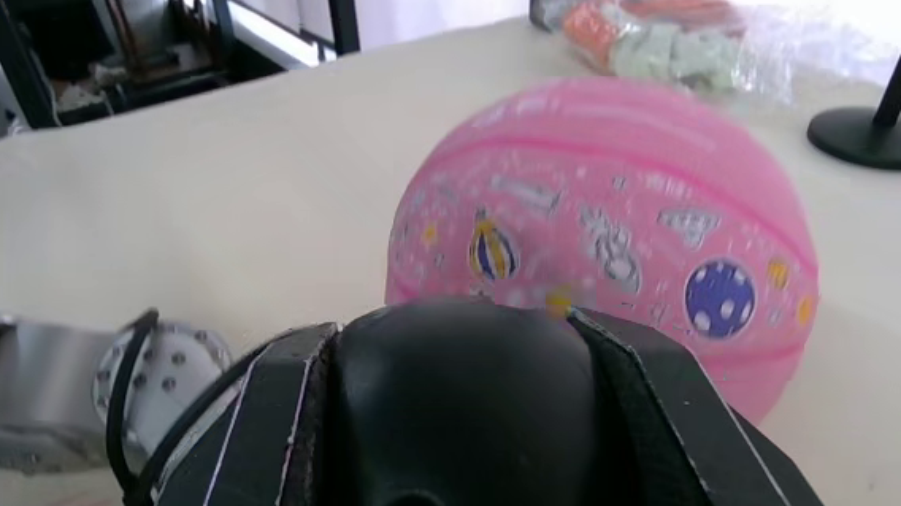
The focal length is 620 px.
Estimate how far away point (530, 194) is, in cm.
22.7
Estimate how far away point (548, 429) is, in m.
0.07
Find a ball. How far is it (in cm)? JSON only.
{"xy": [606, 194], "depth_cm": 21.8}
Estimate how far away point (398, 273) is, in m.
0.27
